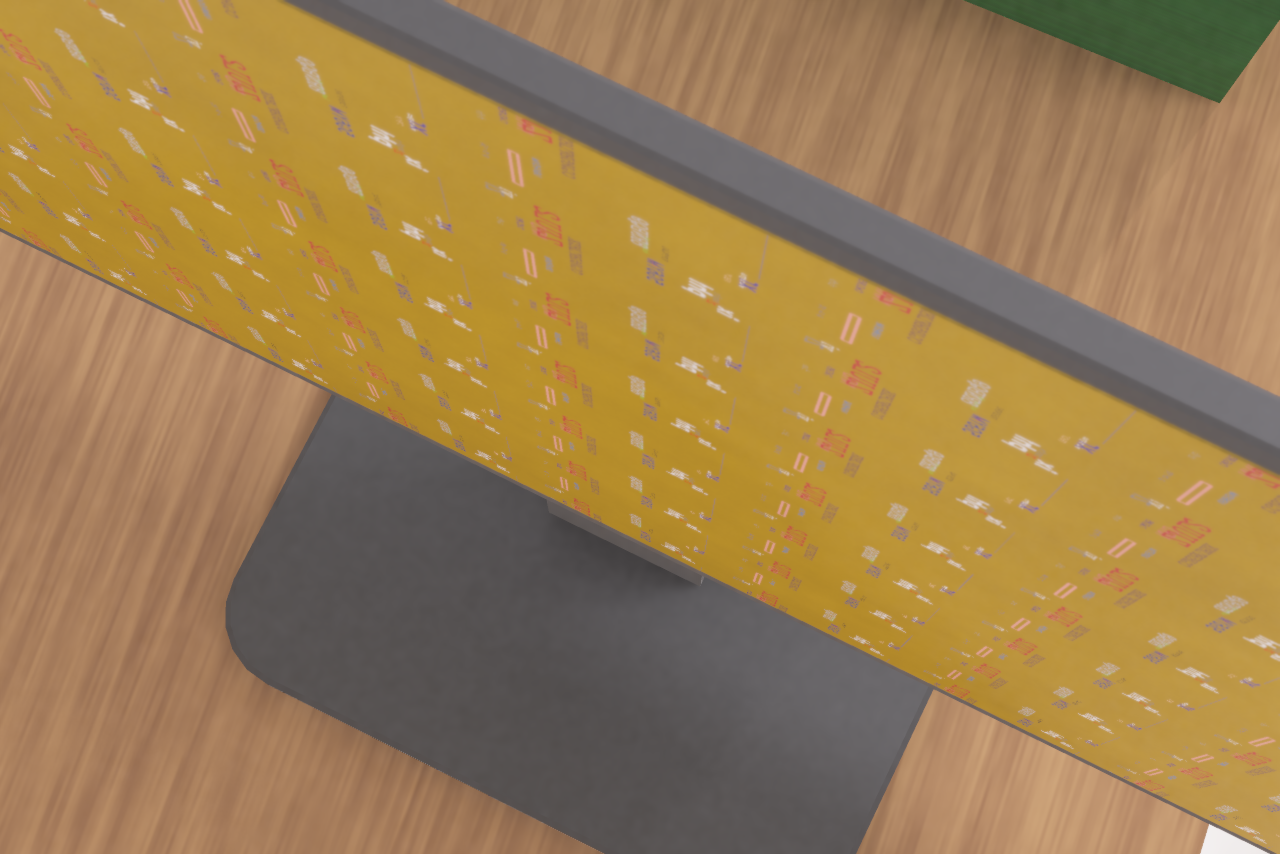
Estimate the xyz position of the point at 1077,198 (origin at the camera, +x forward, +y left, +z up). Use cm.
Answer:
(85.4, -14.9, 7.8)

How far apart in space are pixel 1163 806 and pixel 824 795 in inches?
4.38

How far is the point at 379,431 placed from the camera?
828 millimetres

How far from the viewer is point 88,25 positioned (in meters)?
0.438

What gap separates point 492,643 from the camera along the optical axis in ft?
2.671

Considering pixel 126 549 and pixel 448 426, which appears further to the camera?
pixel 126 549

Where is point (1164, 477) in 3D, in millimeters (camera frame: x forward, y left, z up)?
(383, -80, -8)

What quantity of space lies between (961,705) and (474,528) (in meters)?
0.169

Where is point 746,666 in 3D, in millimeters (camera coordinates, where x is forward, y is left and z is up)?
(813, -34, -78)

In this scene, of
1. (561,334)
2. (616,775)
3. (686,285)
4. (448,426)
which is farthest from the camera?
(616,775)

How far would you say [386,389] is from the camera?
2.195 ft

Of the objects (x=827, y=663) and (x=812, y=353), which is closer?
(x=812, y=353)

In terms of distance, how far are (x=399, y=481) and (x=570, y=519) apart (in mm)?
59

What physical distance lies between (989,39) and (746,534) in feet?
1.023

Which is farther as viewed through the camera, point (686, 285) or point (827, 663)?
point (827, 663)

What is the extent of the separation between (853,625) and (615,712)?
0.522ft

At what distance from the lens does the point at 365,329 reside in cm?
59.7

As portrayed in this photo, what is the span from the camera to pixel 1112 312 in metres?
0.846

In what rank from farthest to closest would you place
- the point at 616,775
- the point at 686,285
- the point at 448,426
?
the point at 616,775
the point at 448,426
the point at 686,285

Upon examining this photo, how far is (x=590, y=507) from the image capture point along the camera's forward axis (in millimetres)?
695

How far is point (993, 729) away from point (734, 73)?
0.784 feet

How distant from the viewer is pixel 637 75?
2.828 feet

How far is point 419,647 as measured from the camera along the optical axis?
2.670 ft
